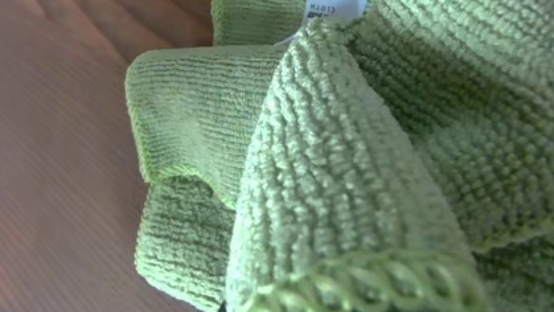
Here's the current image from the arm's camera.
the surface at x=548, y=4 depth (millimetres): 79
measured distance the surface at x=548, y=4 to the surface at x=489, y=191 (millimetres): 37
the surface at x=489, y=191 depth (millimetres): 84
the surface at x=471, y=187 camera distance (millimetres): 85
